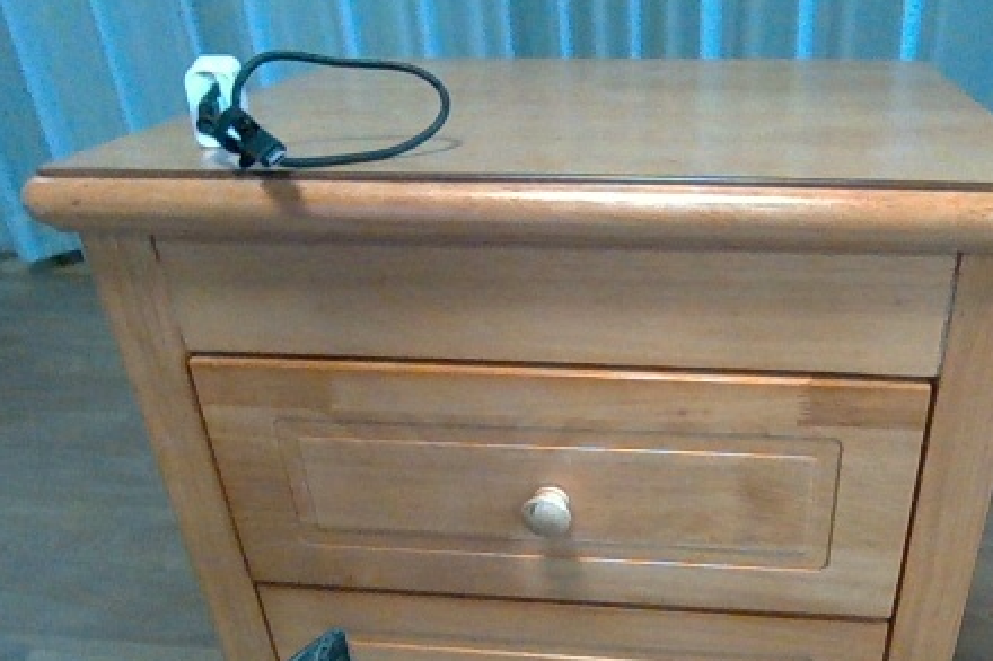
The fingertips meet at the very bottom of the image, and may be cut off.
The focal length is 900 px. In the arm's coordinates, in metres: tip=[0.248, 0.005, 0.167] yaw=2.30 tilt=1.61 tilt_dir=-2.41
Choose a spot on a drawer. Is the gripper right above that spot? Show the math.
Drawer: at (556, 488)
Spot straight below the gripper: below the image
Gap right in the image ≈ -0.055 m
Gap up in the image ≈ 0.335 m
Image right, in the arm's axes = (cos(yaw), sin(yaw)) = (cos(2.30), sin(2.30)) = (-0.666, 0.746)
Image up, in the arm's axes = (-sin(yaw), cos(yaw)) = (-0.746, -0.666)
Move = gap right · image right + gap up · image up = -0.055 · (-0.666, 0.746) + 0.335 · (-0.746, -0.666) = (-0.213, -0.264) m
New position = tip + move = (0.248, 0.005) + (-0.213, -0.264) = (0.035, -0.259) m
Distance to move = √((-0.213)² + (-0.264)²) = 0.339 m
Lined up (within 0.02 m)? 0.339 ≥ 0.02, so no
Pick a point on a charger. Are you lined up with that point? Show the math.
Charger: at (213, 93)
Spot straight below the gripper: below the image
Gap right in the image ≈ -0.199 m
Gap up in the image ≈ 0.352 m
Image right, in the arm's axes = (cos(yaw), sin(yaw)) = (cos(2.30), sin(2.30)) = (-0.666, 0.746)
Image up, in the arm's axes = (-sin(yaw), cos(yaw)) = (-0.746, -0.666)
Move = gap right · image right + gap up · image up = -0.199 · (-0.666, 0.746) + 0.352 · (-0.746, -0.666) = (-0.130, -0.383) m
New position = tip + move = (0.248, 0.005) + (-0.130, -0.383) = (0.118, -0.378) m
Distance to move = √((-0.130)² + (-0.383)²) = 0.404 m
Lined up (within 0.02 m)? 0.404 ≥ 0.02, so no
